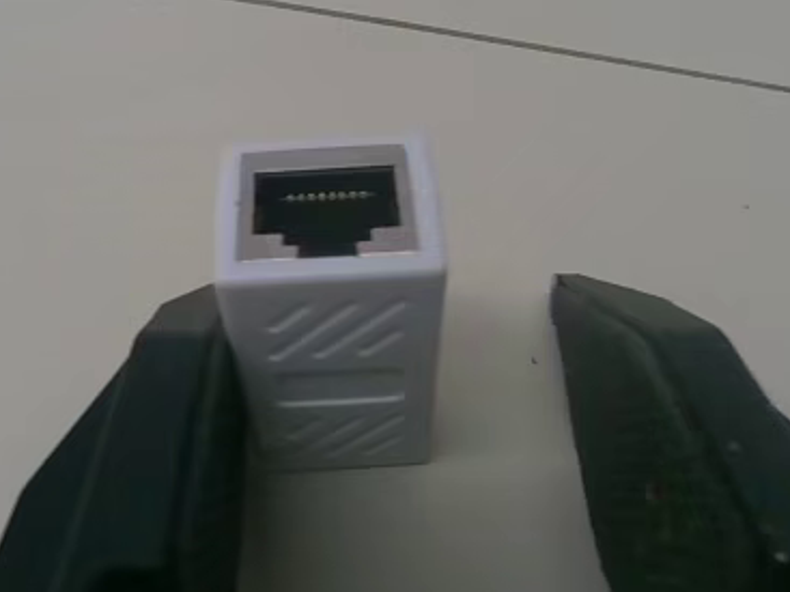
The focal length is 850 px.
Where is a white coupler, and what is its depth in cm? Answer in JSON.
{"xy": [334, 300], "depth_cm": 7.7}
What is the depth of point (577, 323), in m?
0.093
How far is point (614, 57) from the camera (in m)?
0.131
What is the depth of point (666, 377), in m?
0.071
